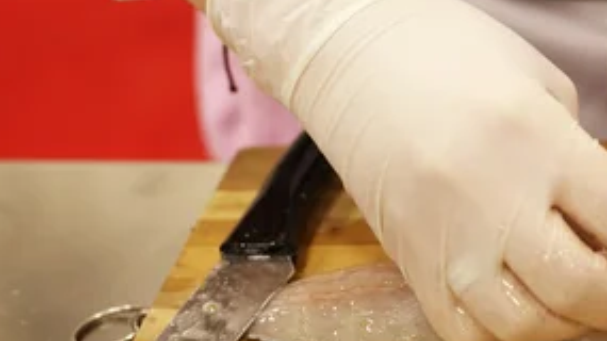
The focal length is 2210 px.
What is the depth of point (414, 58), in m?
0.807
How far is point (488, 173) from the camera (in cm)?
78.7
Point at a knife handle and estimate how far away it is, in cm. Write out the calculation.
Location: (282, 205)
Endpoints: (248, 256), (318, 148)
Size in pixels = √((318 - 248)² + (256 - 148)²) = 129 px
Actual size ≈ 5.2 cm
Distance = focal length × actual size / size in pixels = 2210 × 5.2 / 129 = 89.1 cm
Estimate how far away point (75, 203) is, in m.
0.966
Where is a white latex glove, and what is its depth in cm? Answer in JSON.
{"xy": [441, 133], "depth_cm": 79.3}
